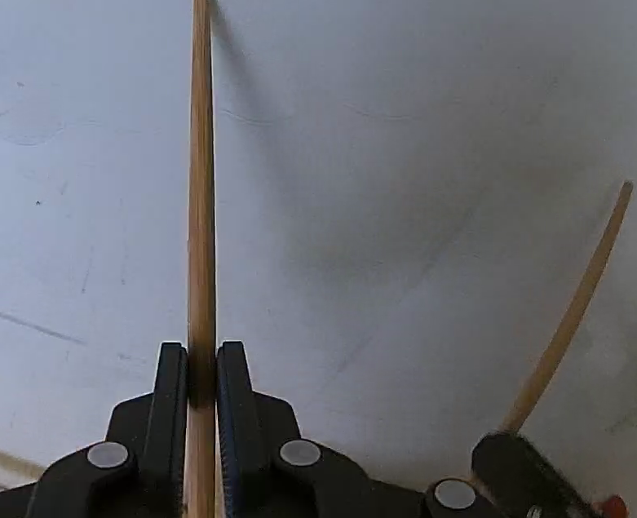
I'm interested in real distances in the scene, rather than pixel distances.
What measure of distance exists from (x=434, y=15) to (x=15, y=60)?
0.121 meters

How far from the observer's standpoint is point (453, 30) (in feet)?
0.410

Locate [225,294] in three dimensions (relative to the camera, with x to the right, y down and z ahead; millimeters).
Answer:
(-35, 13, 188)

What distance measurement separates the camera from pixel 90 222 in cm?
16.0

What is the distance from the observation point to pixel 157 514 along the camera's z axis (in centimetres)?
6.9

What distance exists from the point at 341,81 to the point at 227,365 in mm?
82

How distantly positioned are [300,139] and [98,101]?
0.202ft

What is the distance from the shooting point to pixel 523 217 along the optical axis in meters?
0.173

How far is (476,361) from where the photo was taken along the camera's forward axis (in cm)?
22.8

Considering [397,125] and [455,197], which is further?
[455,197]

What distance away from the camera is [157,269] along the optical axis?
0.178 metres

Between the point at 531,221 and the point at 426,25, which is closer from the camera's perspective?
the point at 426,25

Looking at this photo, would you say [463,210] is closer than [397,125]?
No

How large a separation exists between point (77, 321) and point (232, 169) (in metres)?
0.105

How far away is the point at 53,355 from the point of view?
0.695 ft

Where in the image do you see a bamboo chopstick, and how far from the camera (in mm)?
[200,202], 121 mm

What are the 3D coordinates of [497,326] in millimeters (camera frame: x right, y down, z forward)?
(81, 30, 213)

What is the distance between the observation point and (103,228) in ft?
0.534
